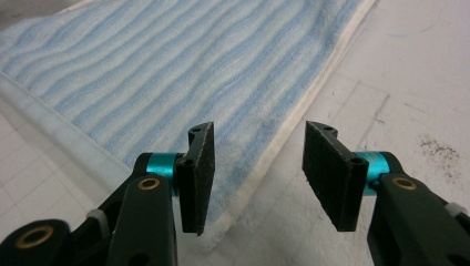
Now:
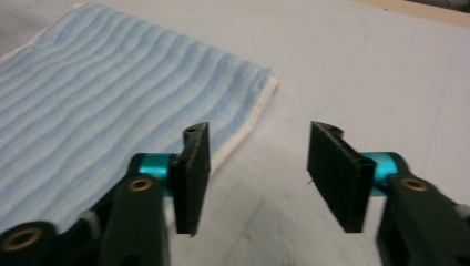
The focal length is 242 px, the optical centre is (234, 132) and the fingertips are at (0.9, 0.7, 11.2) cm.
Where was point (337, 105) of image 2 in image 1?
[447, 22]
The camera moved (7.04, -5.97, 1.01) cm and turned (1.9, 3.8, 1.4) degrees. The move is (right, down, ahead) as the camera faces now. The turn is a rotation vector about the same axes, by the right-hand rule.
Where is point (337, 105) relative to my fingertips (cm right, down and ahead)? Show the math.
In image 1: (447, 22)
Lens distortion: small
With the camera's turn undone = (447, 22) rotated by (-1.9, -3.8, -1.4) degrees = (415, 32)
Disparity in x = 415 − 337 = 78 px
Pixels from centre = 415 − 234 = 181 px
Depth = (focal length × move right − pixels from centre × move ahead) ÷ disparity = (242 × 7.04 − 181 × 1.01) ÷ 78 = (1703.68 − 182.81) ÷ 78 = 1520.87 ÷ 78 = 19.5 cm
Right of the camera = (x − centre x) × depth ÷ focal length = (337 − 234) × 19.5 ÷ 242 = 8.3 cm
Down from the camera = (y − centre y) × depth ÷ focal length = (105 − 132) × 19.5 ÷ 242 = -2.2 cm
From the fingertips = (right, down, depth) − fingertips = (8.3, -2.2, 19.5) − (0.9, 0.7, 11.2) = (7.4, -2.9, 8.3) cm
Between the fingers? no
